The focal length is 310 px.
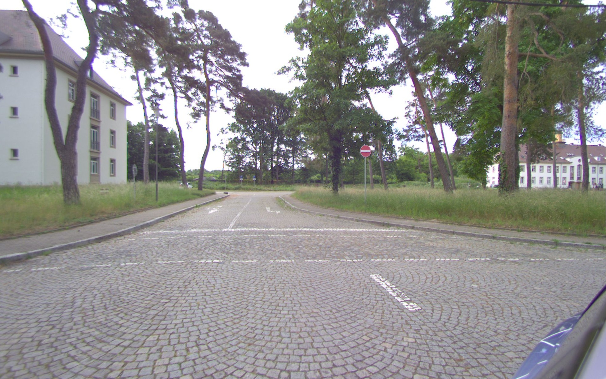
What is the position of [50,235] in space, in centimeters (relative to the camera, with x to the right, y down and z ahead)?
(-678, 129, 855)

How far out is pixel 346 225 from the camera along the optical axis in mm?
11449

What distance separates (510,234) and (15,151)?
36718 mm

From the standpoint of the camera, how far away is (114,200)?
46.0ft

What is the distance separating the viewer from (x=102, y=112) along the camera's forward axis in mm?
37444

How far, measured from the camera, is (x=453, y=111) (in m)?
23.1

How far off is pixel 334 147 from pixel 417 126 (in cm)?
4499

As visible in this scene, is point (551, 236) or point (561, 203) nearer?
point (551, 236)

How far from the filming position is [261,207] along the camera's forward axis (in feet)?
64.1

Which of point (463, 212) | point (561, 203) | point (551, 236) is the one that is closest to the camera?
point (551, 236)

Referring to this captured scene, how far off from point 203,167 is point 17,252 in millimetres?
29678

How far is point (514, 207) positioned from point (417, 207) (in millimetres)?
3415

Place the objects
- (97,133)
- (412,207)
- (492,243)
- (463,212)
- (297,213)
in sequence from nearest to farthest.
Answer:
(492,243) < (463,212) < (412,207) < (297,213) < (97,133)

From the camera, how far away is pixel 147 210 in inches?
600

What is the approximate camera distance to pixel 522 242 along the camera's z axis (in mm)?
8866

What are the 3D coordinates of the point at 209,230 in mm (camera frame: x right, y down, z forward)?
(-2867, 1369, 10044)

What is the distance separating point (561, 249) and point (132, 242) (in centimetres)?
1108

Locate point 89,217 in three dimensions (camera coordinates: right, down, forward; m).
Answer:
(-7.51, 1.08, 11.26)

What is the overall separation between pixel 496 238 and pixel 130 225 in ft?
38.4

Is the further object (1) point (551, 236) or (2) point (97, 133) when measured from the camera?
(2) point (97, 133)

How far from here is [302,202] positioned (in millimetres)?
23270

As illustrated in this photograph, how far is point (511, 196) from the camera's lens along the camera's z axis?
12.9 metres
